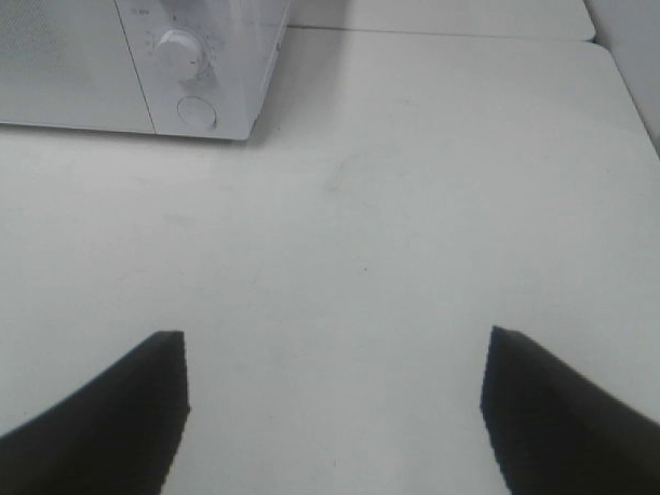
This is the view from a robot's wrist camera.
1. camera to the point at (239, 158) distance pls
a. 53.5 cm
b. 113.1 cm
a. 53.5 cm
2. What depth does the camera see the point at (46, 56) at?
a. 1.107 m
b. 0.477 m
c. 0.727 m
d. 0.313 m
b. 0.477 m
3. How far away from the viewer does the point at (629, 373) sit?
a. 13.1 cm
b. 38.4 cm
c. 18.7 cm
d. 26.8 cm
b. 38.4 cm
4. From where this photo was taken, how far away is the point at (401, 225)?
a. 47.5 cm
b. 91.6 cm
a. 47.5 cm
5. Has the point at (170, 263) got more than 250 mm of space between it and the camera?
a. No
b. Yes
b. Yes
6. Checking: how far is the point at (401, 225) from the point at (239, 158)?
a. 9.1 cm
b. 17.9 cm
b. 17.9 cm
